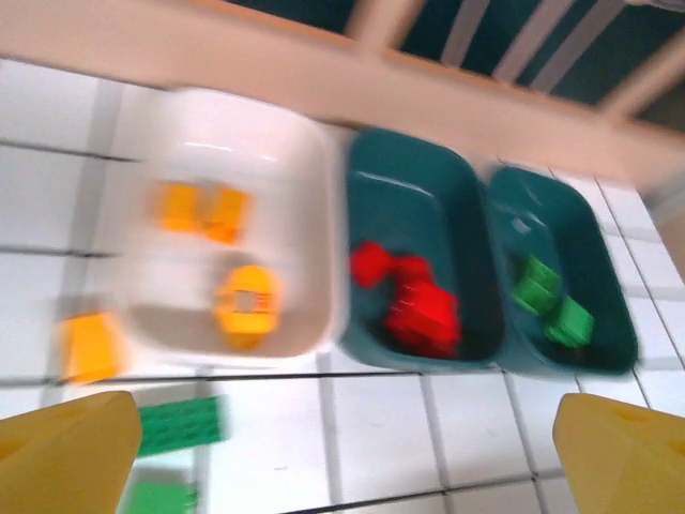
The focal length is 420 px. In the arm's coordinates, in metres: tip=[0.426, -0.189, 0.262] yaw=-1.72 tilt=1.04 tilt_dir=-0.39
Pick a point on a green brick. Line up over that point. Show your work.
Green brick: at (188, 423)
Going straight down, the gripper lands at: (206, 475)
Gap right in the image ≈ -0.019 m
Gap up in the image ≈ 0.032 m
Image right, in the arm's axes = (cos(yaw), sin(yaw)) = (cos(-1.72), sin(-1.72)) = (-0.149, -0.989)
Image up, in the arm's axes = (-sin(yaw), cos(yaw)) = (0.989, -0.149)
Move = gap right · image right + gap up · image up = -0.019 · (-0.149, -0.989) + 0.032 · (0.989, -0.149) = (0.034, 0.014) m
Target = tip + move = (0.426, -0.189) + (0.034, 0.014) = (0.460, -0.175) m
Distance to move = √(0.034² + 0.014²) = 0.037 m
Lined up before the move (within 0.02 m)? 0.037 ≥ 0.02, so no
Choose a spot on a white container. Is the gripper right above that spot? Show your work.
White container: at (260, 149)
Going straight down, the gripper lands at: (206, 475)
Gap right in the image ≈ 0.004 m
Gap up in the image ≈ 0.293 m
Image right, in the arm's axes = (cos(yaw), sin(yaw)) = (cos(-1.72), sin(-1.72)) = (-0.149, -0.989)
Image up, in the arm's axes = (-sin(yaw), cos(yaw)) = (0.989, -0.149)
Move = gap right · image right + gap up · image up = 0.004 · (-0.149, -0.989) + 0.293 · (0.989, -0.149) = (0.289, -0.048) m
Target = tip + move = (0.426, -0.189) + (0.289, -0.048) = (0.715, -0.237) m
Distance to move = √(0.289² + (-0.048)²) = 0.293 m
Lined up (within 0.02 m)? 0.293 ≥ 0.02, so no
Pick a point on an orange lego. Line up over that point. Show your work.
Orange lego: at (93, 352)
Going straight down, the gripper lands at: (206, 475)
Gap right in the image ≈ -0.087 m
Gap up in the image ≈ 0.069 m
Image right, in the arm's axes = (cos(yaw), sin(yaw)) = (cos(-1.72), sin(-1.72)) = (-0.149, -0.989)
Image up, in the arm's axes = (-sin(yaw), cos(yaw)) = (0.989, -0.149)
Move = gap right · image right + gap up · image up = -0.087 · (-0.149, -0.989) + 0.069 · (0.989, -0.149) = (0.081, 0.076) m
Target = tip + move = (0.426, -0.189) + (0.081, 0.076) = (0.507, -0.113) m
Distance to move = √(0.081² + 0.076²) = 0.111 m
Lined up before the move (within 0.02 m)? 0.111 ≥ 0.02, so no
